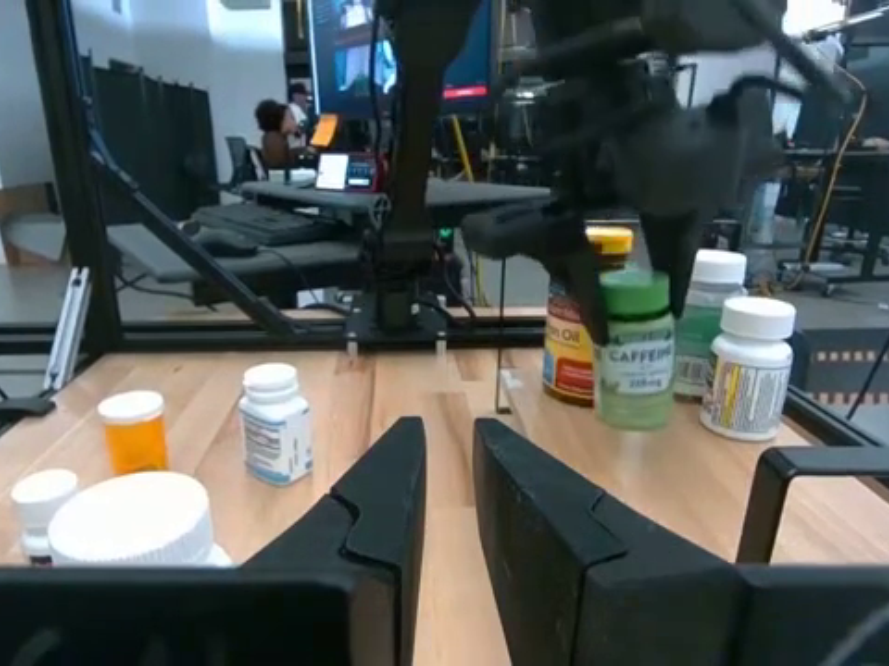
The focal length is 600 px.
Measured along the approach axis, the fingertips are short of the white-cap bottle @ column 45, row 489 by 18.4 centimeters.
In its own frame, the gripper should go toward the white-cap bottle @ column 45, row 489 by 20.6 centimeters to the left and 14.1 centimeters down.
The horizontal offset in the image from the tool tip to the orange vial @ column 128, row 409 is 20.6 centimeters to the left.
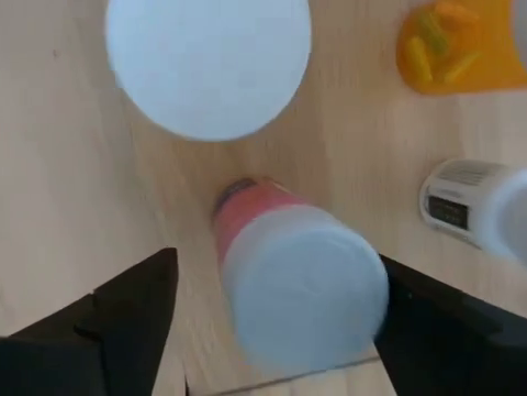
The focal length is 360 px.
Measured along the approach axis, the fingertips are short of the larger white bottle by 1.6 centimeters.
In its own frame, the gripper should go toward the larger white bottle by 8.4 centimeters to the right and 1.0 centimeters up.
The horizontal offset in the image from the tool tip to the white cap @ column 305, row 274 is 0.6 centimeters to the right.
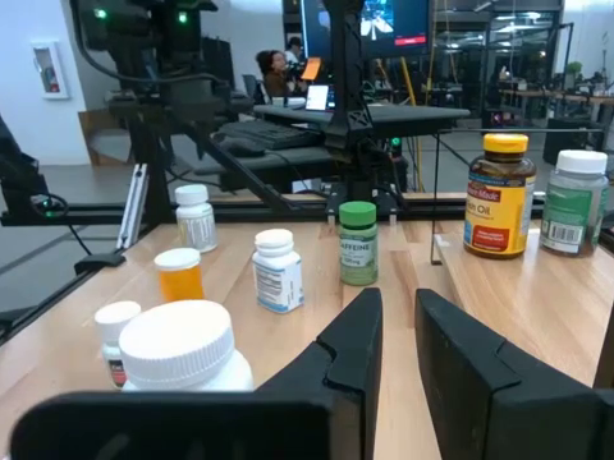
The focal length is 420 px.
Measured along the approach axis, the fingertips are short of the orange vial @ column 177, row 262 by 29.2 centimeters.
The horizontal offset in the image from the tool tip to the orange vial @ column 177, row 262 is 20.3 centimeters to the left.
